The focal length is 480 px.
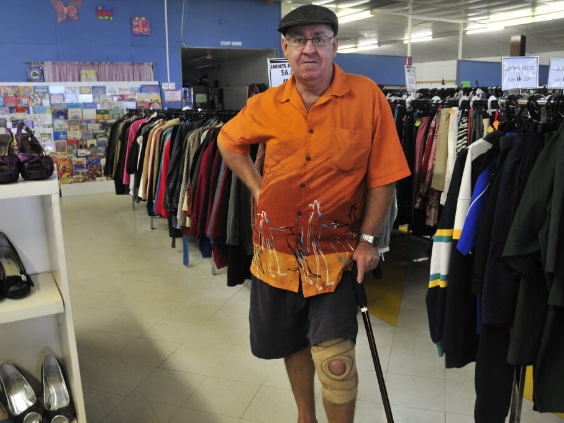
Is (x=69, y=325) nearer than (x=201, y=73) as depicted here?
Yes

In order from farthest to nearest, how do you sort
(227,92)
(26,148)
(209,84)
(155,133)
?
1. (209,84)
2. (227,92)
3. (155,133)
4. (26,148)

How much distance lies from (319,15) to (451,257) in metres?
1.04

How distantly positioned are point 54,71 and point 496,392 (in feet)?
24.7

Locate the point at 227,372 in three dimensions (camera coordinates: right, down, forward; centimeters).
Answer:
(-30, 89, 267)

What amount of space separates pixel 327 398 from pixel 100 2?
7781mm

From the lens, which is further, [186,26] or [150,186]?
[186,26]

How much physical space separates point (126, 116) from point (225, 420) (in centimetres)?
535

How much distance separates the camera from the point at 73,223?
233 inches

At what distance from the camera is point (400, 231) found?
5.41 meters

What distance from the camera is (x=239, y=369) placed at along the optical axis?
8.83 ft

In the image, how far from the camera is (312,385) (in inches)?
80.5

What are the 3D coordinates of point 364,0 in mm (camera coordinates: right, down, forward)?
(1585, -4025, 9243)

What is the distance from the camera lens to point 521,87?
3672mm

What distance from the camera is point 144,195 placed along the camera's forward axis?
4825 millimetres

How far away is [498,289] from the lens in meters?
1.74

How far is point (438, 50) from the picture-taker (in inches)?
630

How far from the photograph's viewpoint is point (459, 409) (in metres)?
2.31

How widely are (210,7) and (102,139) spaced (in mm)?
3195

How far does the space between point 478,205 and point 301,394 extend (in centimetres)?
105

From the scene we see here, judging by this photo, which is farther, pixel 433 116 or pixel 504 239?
pixel 433 116

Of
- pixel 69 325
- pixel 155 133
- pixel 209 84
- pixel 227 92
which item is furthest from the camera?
pixel 209 84

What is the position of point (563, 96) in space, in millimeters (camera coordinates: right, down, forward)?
(1033, -422, 1781)
